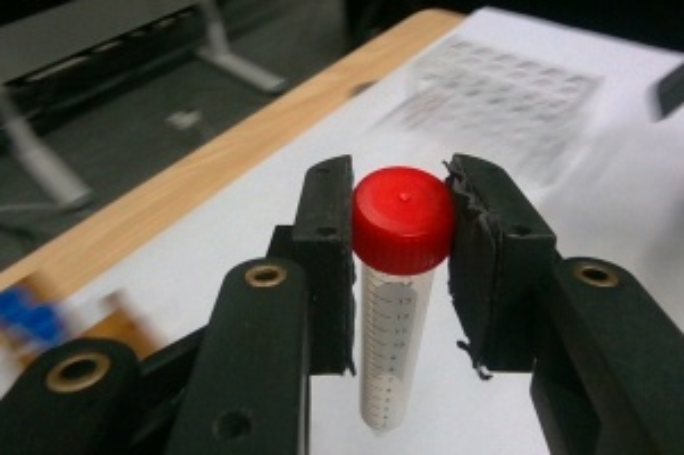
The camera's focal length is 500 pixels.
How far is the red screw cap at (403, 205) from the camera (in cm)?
10.3
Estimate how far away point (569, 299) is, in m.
0.065
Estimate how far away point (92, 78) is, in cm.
191.8
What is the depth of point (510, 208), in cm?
8.2
